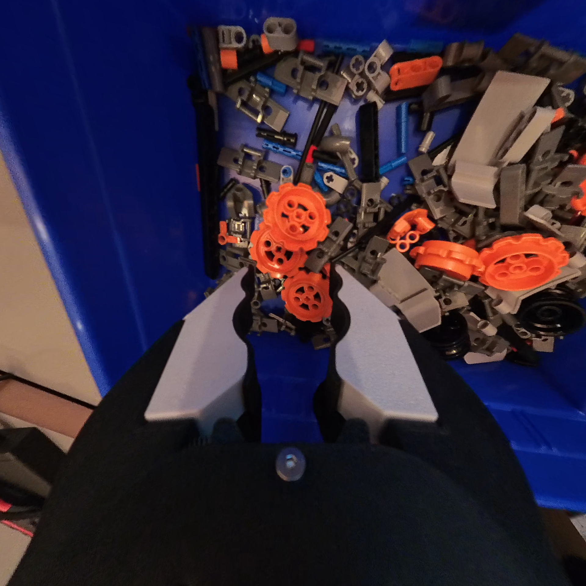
> I need to know which is nearer the camera, the point at 115,323 or the small orange wheel at 307,296.
A: the point at 115,323 B: the small orange wheel at 307,296
A: the point at 115,323
> camera distance: the blue bin at 127,158 less than the point at 474,169?
A: Yes B: No
A: Yes
> what is distance of the point at 382,163 to the camera
A: 3.6 inches B: 5.9 inches
B: 5.9 inches
> Find the depth of the point at 361,427.
A: 4.7 inches B: 2.3 inches C: 9.7 inches
B: 2.3 inches
> How far off is the point at 64,74 from whoever took this picture?
A: 1.6 inches B: 3.0 inches
B: 3.0 inches
> The point at 521,246 — depth?
A: 2.9 inches B: 1.0 inches C: 5.1 inches D: 1.7 inches
C: 5.1 inches
> Estimate the distance from the camera to the point at 172,252.
A: 2.6 inches B: 1.2 inches C: 11.7 inches D: 5.5 inches
D: 5.5 inches
